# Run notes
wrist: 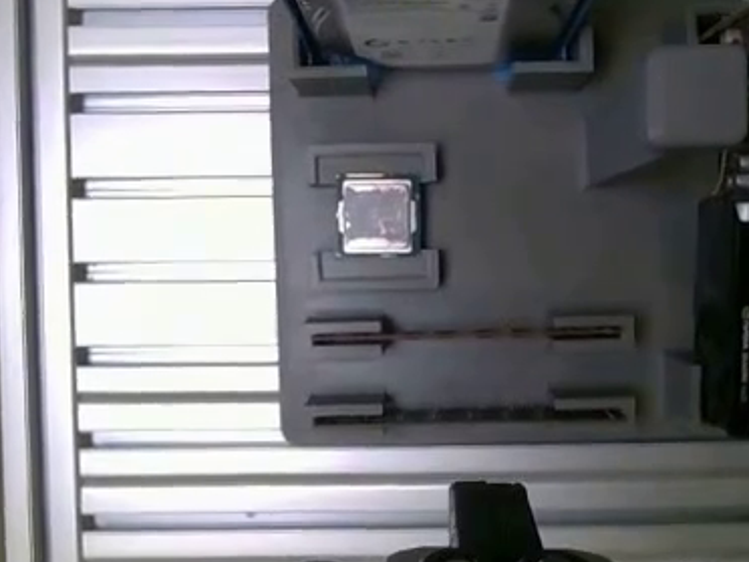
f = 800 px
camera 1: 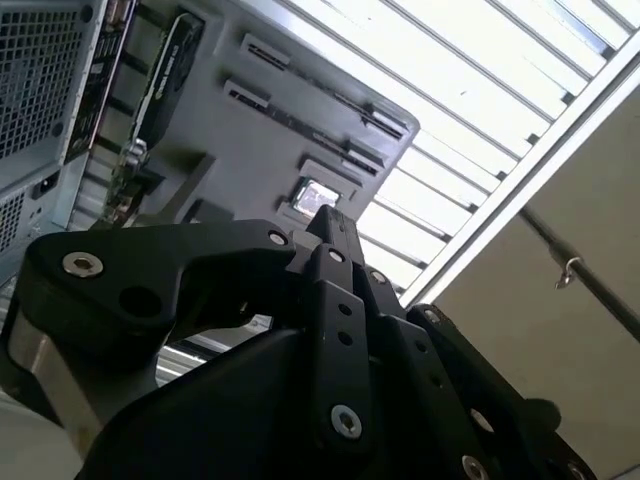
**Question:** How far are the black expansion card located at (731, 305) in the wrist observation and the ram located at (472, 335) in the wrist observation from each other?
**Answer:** 11.5 centimetres

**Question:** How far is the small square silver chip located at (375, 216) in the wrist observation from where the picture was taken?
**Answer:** 35.0 centimetres

